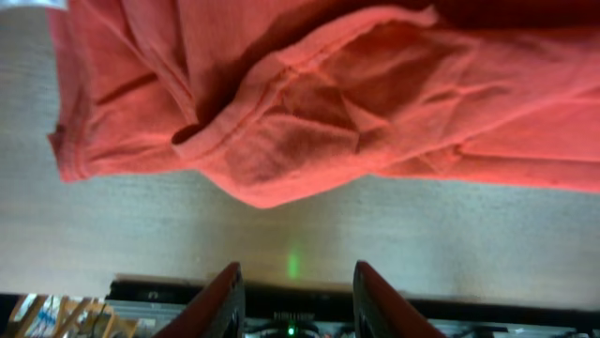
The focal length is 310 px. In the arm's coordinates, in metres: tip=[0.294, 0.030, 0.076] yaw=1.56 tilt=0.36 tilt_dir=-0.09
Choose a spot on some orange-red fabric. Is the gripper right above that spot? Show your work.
Orange-red fabric: at (292, 95)
Where the gripper would land: (303, 167)
Gap right in the image: about -0.005 m
Gap up in the image: about 0.027 m
Image right, in the arm's axes = (cos(yaw), sin(yaw)) = (cos(1.56), sin(1.56)) = (0.011, 1.000)
Image up, in the arm's axes = (-sin(yaw), cos(yaw)) = (-1.000, 0.011)
Move = gap right * image right + gap up * image up = -0.005 * (0.011, 1.000) + 0.027 * (-1.000, 0.011) = (-0.027, -0.005) m
Goal = tip + move = (0.294, 0.030) + (-0.027, -0.005) = (0.267, 0.025) m
Distance to move = sqrt((-0.027)^2 + (-0.005)^2) = 0.027 m
Lined up (within 0.02 m)? 0.027 >= 0.02, so no
